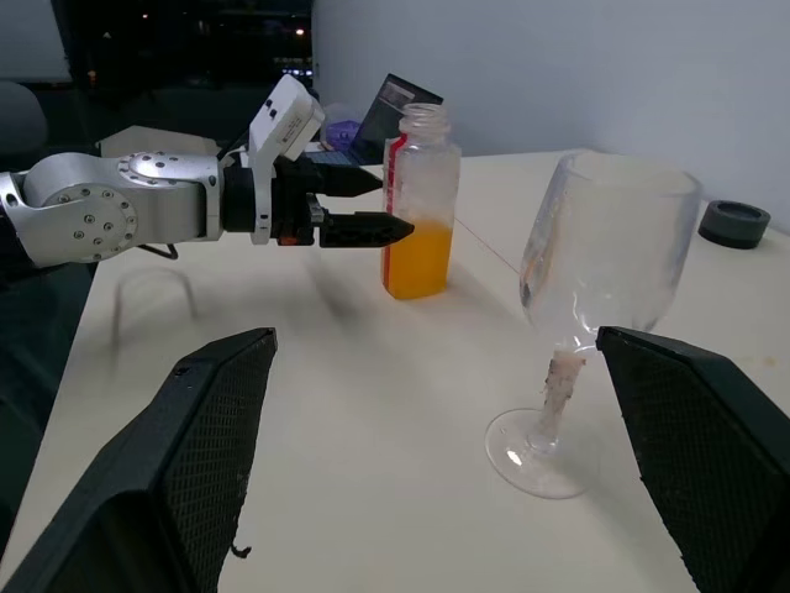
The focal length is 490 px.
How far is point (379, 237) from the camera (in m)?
0.386
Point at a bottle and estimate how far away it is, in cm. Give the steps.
Position in the image: (424, 185)
Opposite edges: (415, 297), (425, 104)
Size in pixels = √((425 - 415)² + (297 - 104)²) = 193 px
Real size ≈ 15.9 cm
Depth = focal length × real size / size in pixels = 490 × 15.9 / 193 = 40.4 cm
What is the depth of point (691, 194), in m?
0.185
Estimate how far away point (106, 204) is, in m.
0.300
